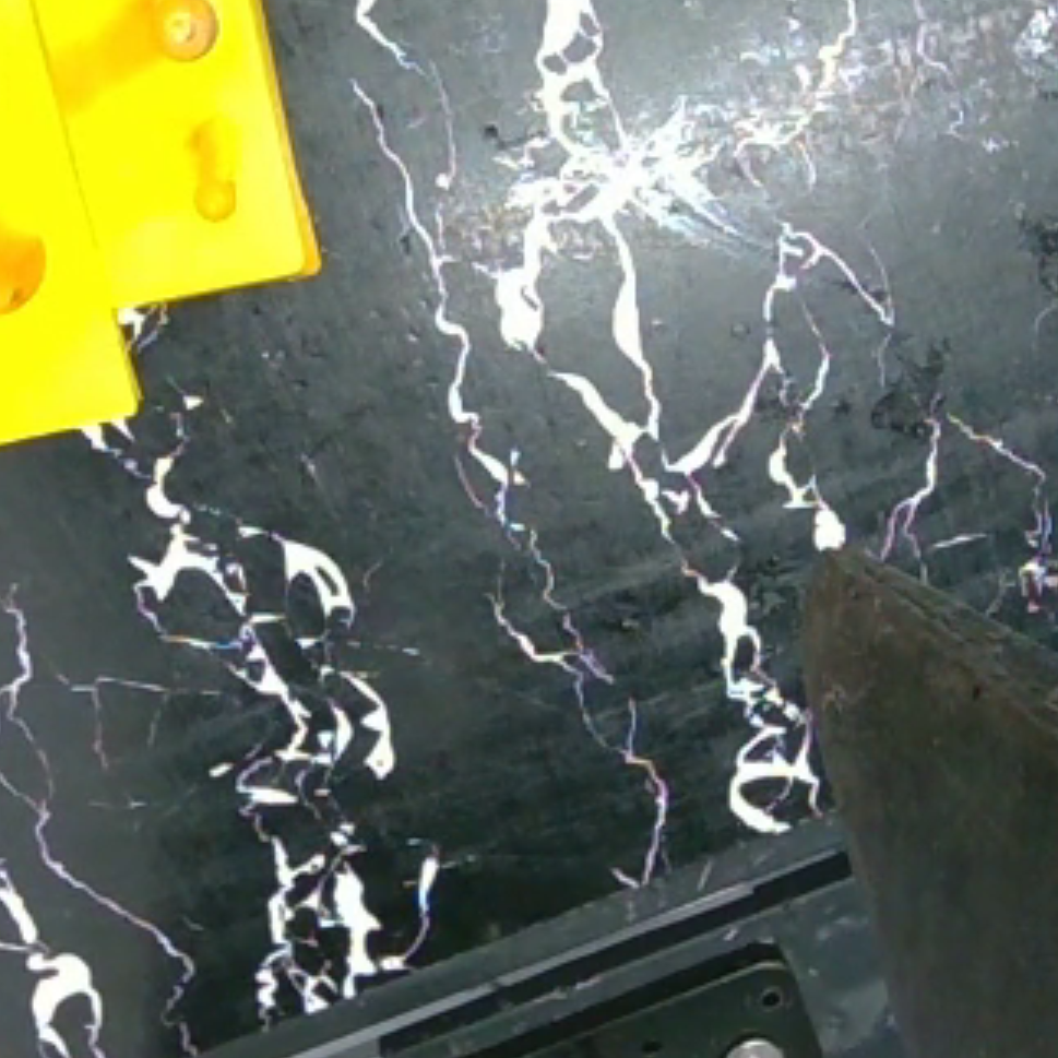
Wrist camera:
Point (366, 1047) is 0.000 m above the table.
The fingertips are 0.204 m off the table.
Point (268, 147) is 0.015 m above the table.
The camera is 0.338 m above the table.
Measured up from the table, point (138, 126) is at 0.016 m.
